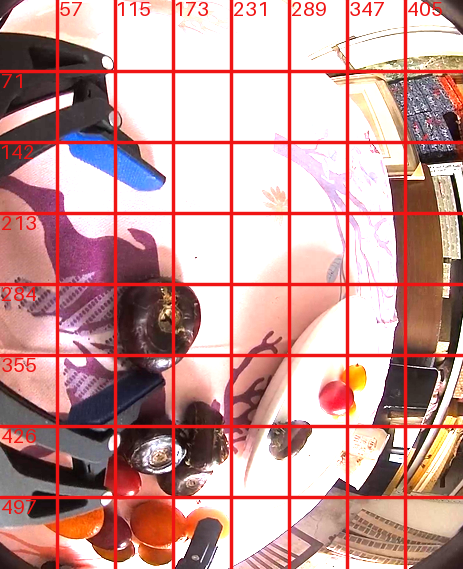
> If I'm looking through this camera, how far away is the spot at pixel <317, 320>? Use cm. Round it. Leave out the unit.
17
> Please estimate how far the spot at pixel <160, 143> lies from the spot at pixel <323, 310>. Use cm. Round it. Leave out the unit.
20
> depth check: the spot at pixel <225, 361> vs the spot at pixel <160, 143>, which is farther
spot at pixel <225, 361>
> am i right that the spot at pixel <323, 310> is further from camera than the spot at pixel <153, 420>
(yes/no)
yes
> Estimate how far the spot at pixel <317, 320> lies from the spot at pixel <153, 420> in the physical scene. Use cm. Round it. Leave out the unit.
13
